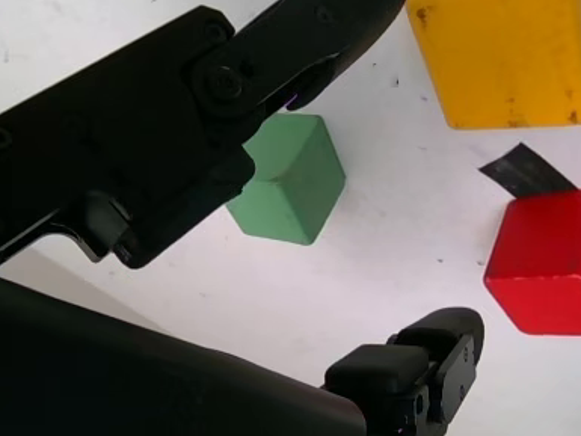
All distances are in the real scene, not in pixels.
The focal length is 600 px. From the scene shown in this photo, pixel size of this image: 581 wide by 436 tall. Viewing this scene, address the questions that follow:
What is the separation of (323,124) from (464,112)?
0.415ft

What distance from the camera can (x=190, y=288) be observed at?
61.4 centimetres

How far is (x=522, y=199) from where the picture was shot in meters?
0.289

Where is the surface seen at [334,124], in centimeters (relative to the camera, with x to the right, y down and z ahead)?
(2.3, -4.8, 31.2)

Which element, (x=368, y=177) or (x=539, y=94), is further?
(x=368, y=177)

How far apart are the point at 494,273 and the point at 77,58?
0.868 feet

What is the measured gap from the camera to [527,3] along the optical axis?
15.6cm

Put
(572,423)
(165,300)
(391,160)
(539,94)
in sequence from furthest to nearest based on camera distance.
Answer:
(165,300) → (572,423) → (391,160) → (539,94)

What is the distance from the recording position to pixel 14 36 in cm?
37.1

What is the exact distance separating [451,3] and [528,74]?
1.20 inches

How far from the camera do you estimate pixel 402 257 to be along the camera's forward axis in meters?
0.384

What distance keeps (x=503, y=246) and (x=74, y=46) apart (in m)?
0.261

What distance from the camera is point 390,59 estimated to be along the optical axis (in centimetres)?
26.1

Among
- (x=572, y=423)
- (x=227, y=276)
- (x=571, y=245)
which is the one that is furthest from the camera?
(x=227, y=276)

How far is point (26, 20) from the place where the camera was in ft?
1.152

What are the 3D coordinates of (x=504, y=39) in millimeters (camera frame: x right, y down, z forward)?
(60, -50, 167)

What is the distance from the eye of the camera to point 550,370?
413 millimetres

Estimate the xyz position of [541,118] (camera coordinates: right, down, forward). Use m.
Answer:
(0.077, -0.031, 0.181)

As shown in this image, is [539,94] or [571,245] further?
[571,245]

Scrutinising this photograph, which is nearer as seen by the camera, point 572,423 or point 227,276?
point 572,423

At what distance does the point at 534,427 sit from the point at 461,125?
0.403 metres

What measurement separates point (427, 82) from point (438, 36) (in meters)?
0.086

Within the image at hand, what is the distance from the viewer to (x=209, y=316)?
65.6 cm
